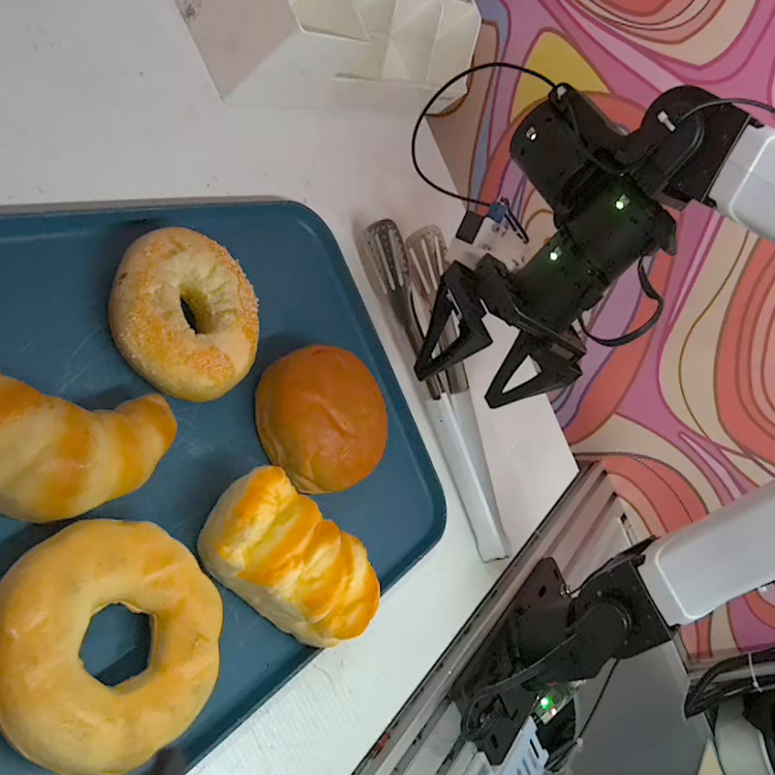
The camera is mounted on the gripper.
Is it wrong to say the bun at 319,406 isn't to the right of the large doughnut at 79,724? yes
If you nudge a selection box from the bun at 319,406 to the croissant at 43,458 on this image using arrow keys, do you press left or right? left
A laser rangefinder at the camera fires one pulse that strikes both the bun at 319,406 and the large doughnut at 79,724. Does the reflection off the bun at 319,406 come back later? yes
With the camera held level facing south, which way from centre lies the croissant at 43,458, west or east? east
